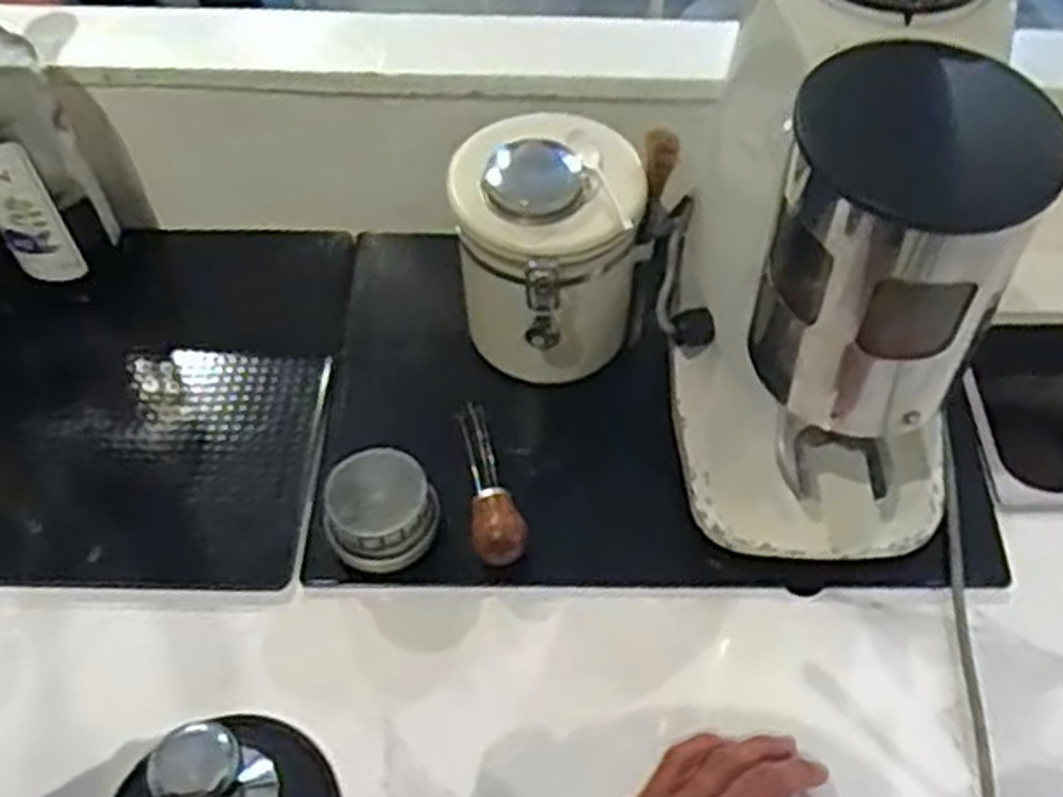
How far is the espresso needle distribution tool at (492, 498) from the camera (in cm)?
70.5
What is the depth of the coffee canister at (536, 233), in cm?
72.0
